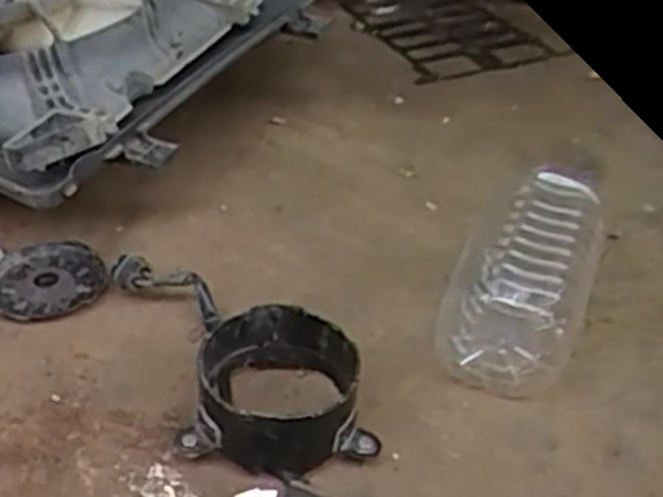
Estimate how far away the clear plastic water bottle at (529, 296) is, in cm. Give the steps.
Endpoints: (550, 165), (492, 393)
Real size ≈ 18.0 cm
Size in the image = sqrt((550 - 492)^2 + (393 - 165)^2) = 235 px
Focal length ≈ 850 px
Distance from the camera = focal length * real size / size in the image = 850 * 18.0 / 235 = 65.1 cm
